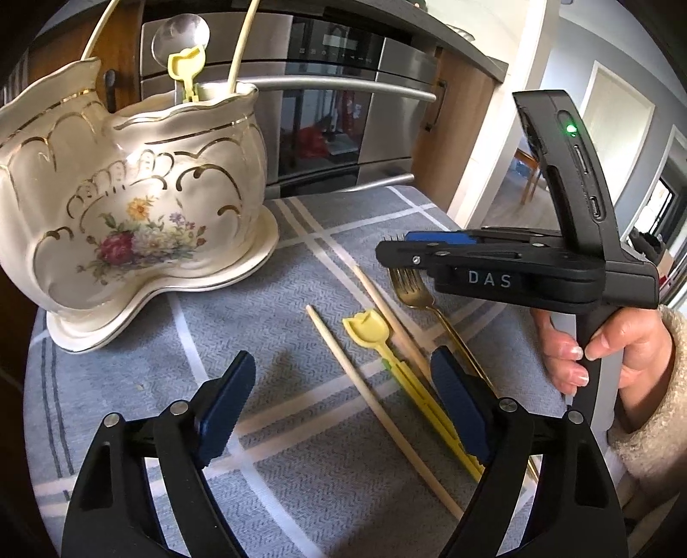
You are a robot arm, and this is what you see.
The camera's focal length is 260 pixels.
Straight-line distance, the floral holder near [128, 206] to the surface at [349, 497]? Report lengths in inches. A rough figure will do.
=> 6 in.
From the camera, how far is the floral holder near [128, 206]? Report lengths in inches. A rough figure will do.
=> 3 in.
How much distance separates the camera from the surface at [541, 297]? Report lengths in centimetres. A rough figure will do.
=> 9 cm.
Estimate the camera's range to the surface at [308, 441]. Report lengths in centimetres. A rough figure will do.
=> 11 cm.
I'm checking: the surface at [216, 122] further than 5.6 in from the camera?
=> No.
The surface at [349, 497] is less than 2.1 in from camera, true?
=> No.
